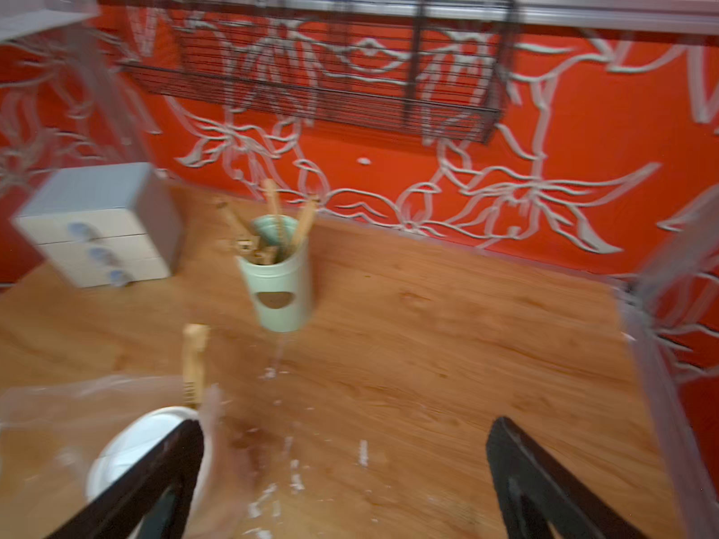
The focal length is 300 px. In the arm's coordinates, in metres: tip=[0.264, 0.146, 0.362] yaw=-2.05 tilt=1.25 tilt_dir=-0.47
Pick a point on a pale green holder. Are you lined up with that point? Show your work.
Pale green holder: at (278, 283)
Spot straight below the gripper: below the picture
Error right in the picture ≈ -0.105 m
Error up in the picture ≈ 0.253 m
Picture right, in the arm's axes = (cos(yaw), sin(yaw)) = (cos(-2.05), sin(-2.05)) = (-0.461, -0.887)
Picture up, in the arm's axes = (-sin(yaw), cos(yaw)) = (0.887, -0.461)
Move = error right · picture right + error up · picture up = -0.105 · (-0.461, -0.887) + 0.253 · (0.887, -0.461) = (0.273, -0.023) m
Goal = tip + move = (0.264, 0.146) + (0.273, -0.023) = (0.537, 0.123) m
Distance to move = √(0.273² + (-0.023)²) = 0.274 m
Lined up (within 0.02 m)? 0.274 ≥ 0.02, so no
